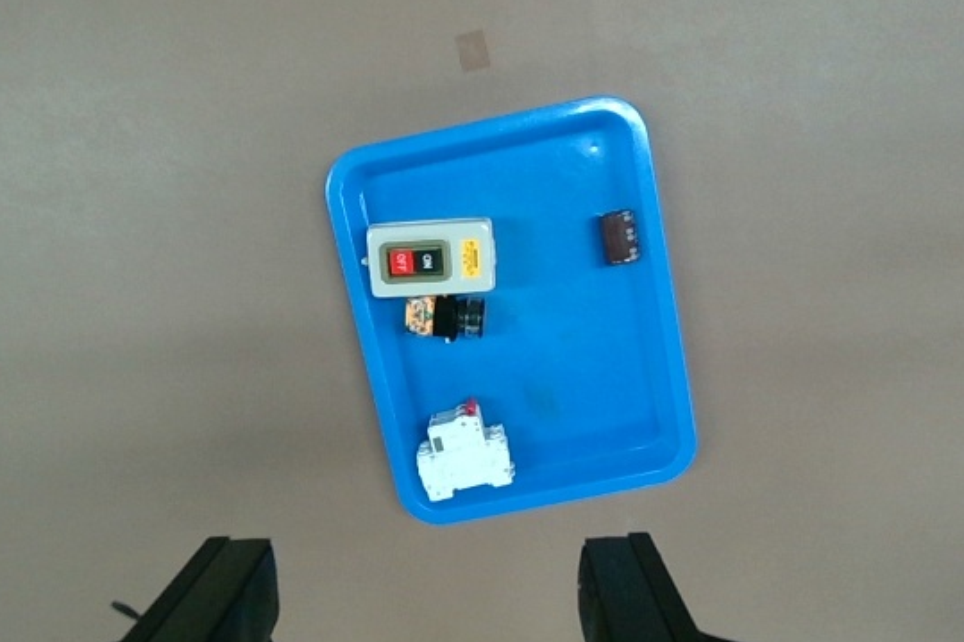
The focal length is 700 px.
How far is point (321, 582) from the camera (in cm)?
65.6
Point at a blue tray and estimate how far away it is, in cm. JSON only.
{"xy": [576, 365], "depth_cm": 61.2}
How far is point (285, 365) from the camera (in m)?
0.62
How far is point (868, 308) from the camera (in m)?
0.60
